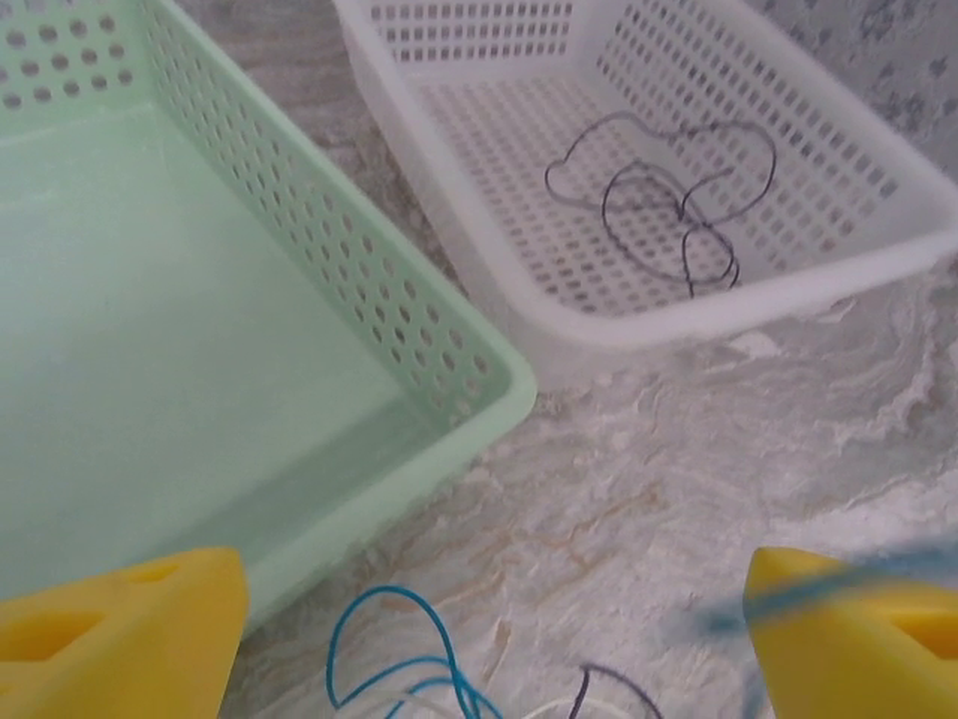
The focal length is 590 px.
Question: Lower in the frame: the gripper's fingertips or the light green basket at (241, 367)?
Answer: In the frame, the gripper's fingertips appear lower than the light green basket at (241, 367).

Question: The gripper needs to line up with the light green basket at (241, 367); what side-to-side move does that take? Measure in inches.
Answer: Should be 4.7 inches left.

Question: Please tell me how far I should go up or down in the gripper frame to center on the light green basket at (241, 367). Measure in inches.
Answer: It's 2.0 inches down.

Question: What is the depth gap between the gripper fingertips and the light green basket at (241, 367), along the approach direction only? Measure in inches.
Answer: Approximately 7.0 inches.

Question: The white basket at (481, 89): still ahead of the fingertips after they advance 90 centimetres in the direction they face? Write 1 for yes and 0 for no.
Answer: 0

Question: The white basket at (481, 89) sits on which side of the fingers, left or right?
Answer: The white basket at (481, 89)? left.

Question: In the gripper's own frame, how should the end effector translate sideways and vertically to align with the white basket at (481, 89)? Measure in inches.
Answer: You'd move 0.4 inches left and 2.6 inches up.

